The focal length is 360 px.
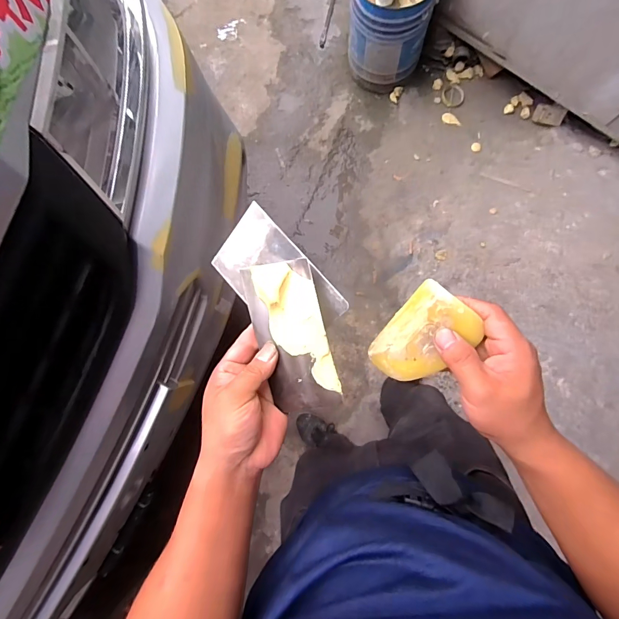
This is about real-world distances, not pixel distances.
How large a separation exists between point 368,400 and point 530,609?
1.069m

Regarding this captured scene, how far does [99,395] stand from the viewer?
1.822 ft

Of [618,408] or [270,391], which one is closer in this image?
[270,391]

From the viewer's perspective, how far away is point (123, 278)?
0.524 m

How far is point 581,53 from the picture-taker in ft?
3.538

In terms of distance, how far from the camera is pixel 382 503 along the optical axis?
1.117 ft

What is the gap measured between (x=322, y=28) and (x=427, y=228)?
0.942 meters

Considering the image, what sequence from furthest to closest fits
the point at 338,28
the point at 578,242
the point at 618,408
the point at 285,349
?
the point at 338,28 → the point at 578,242 → the point at 618,408 → the point at 285,349

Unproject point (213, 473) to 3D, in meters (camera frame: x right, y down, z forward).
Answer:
(-0.081, 0.137, 0.305)

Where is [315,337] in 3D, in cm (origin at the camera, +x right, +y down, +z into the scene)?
(0.5, 2.4, 31.0)

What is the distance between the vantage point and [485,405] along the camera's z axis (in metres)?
0.279

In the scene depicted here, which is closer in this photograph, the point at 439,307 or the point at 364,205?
the point at 439,307

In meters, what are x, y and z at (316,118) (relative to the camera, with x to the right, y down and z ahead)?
(0.028, -0.755, 1.445)

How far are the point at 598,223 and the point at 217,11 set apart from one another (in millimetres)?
1702

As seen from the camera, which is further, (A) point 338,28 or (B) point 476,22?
(A) point 338,28

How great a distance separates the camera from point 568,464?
279 mm

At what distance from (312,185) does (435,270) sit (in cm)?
56.4

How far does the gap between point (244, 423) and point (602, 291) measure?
136.3cm

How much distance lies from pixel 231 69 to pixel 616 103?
1.355 meters

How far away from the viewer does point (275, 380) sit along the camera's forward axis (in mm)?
339

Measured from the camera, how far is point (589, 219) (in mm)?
1234

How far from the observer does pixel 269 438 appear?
322 mm

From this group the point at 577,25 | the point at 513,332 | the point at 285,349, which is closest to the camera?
the point at 513,332
